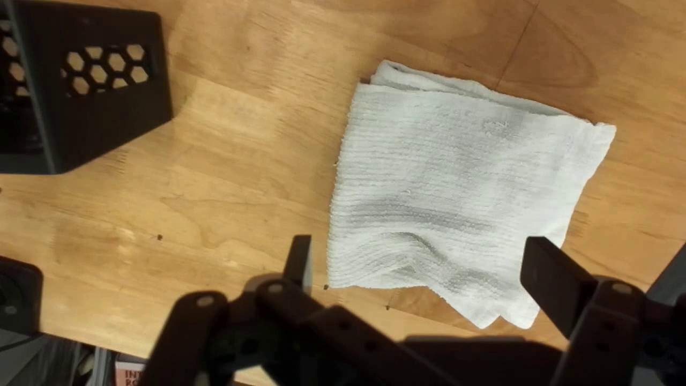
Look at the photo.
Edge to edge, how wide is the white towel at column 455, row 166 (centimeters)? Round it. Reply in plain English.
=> Edge to edge, the white towel at column 455, row 166 spans 21 cm.
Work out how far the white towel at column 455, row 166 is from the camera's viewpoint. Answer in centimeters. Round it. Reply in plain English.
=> The camera is separated from the white towel at column 455, row 166 by 33 cm.
